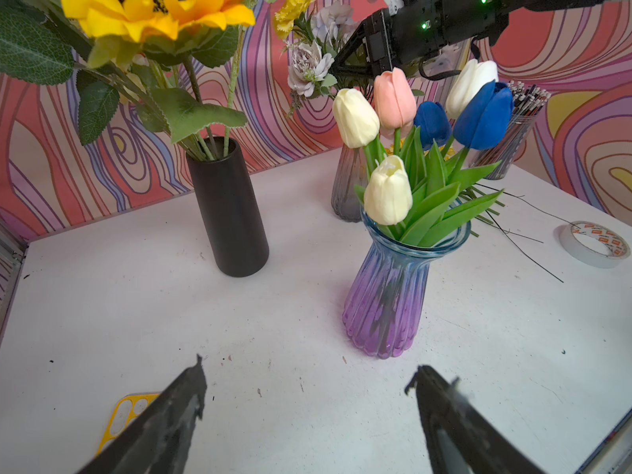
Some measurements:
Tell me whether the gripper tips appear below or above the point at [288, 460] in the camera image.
above

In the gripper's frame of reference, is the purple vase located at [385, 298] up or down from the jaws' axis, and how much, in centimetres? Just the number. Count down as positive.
10.9

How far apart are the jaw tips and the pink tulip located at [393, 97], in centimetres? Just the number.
21.0

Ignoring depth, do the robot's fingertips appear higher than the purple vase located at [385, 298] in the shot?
no

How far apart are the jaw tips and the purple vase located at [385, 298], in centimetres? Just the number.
22.3

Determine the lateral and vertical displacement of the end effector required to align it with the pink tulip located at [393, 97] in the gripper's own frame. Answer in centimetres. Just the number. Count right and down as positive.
7.1, -8.2

